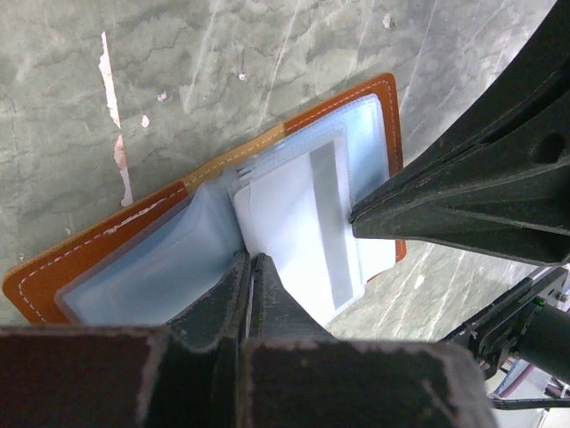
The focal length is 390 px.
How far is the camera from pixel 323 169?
15.4 centimetres

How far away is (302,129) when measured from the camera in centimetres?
15.0

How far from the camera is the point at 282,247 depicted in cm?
15.2

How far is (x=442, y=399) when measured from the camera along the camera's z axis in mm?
31

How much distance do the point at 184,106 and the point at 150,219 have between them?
3.8 cm

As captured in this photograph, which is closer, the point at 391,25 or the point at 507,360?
the point at 391,25

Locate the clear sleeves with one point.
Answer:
(163, 277)

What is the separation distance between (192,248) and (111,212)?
0.03 m

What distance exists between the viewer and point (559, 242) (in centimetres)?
14.7

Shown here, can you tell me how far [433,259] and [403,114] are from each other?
111mm

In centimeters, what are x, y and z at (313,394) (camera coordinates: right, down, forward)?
(0.2, 1.4, 3.1)

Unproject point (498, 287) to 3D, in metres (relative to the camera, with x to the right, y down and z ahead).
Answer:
(0.193, 0.066, 0.352)

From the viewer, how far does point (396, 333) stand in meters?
0.26

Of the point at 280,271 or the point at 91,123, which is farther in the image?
the point at 280,271

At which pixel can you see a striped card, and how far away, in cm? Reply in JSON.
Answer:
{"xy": [323, 214], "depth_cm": 16.1}

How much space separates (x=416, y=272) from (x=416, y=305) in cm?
2.9

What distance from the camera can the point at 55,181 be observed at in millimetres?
104

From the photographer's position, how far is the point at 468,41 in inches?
7.98

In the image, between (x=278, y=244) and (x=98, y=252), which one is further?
(x=278, y=244)
